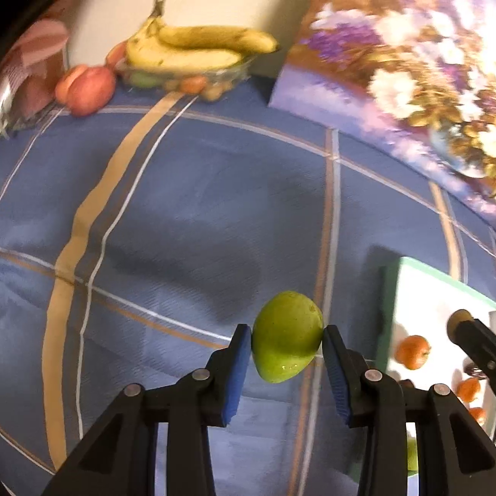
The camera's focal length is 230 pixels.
Q1. how wide would u say the green pear-shaped fruit is
Tell me briefly.
A1. Approximately 0.038 m.

Q2. Which is farther out, the white tray or the green pear-shaped fruit? Tell me briefly.
A2. Looks like the white tray.

Q3. Let me know the depth of the blue checked cloth. Tell me briefly.
A3. Looks like 0.174 m.

